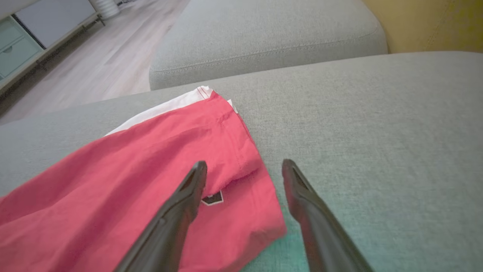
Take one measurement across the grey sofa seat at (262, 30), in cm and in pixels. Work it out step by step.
True size ≈ 50.1 cm
Endpoints: (158, 47), (371, 13)
Size in pixels = √((371 − 158)² + (47 − 13)²) = 216 px
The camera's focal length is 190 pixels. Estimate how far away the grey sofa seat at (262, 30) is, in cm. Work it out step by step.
Distance = focal length × true size / size in pixels = 190 × 50.1 / 216 = 44.1 cm
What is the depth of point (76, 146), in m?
0.238
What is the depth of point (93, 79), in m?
1.334
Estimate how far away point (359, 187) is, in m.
0.137
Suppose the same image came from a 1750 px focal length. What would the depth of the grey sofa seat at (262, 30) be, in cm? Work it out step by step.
Distance = focal length × true size / size in pixels = 1750 × 50.1 / 216 = 405.9 cm
